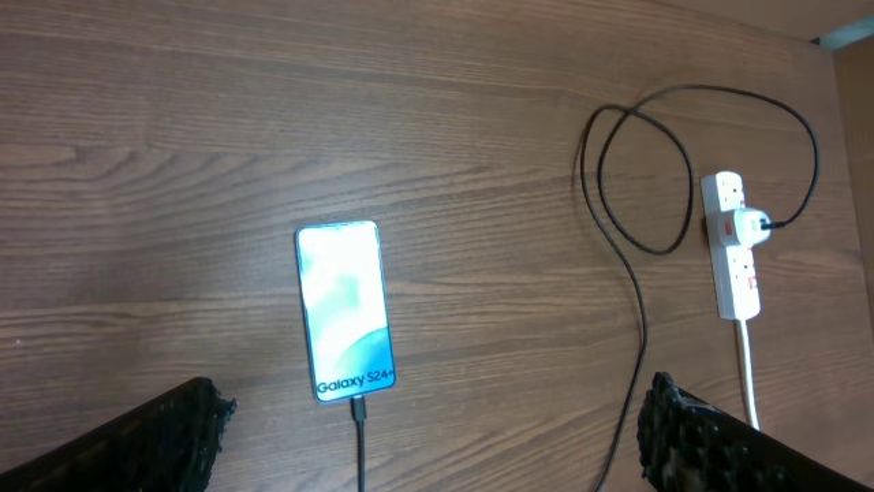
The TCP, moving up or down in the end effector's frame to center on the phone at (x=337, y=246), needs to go 4.2 in down.
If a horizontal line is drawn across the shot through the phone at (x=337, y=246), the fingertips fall below it.
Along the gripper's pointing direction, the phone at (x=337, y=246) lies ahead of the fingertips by 11.6 in.
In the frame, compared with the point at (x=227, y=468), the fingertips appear higher.
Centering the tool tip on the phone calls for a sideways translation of 3.6 in to the left.
